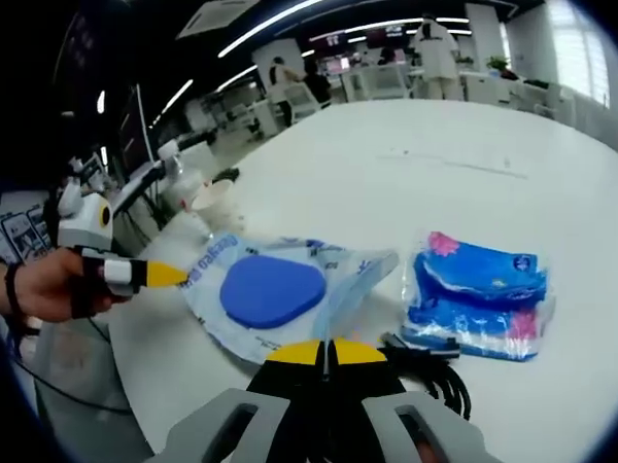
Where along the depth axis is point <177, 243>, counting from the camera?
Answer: 40.1 centimetres
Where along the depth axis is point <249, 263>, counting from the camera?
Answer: 21.3 centimetres
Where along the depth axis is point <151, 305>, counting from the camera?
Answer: 28.0 centimetres
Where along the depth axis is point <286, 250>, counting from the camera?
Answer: 21.3 centimetres
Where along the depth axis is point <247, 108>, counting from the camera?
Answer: 364.3 centimetres
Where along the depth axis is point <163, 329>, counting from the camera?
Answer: 23.3 centimetres
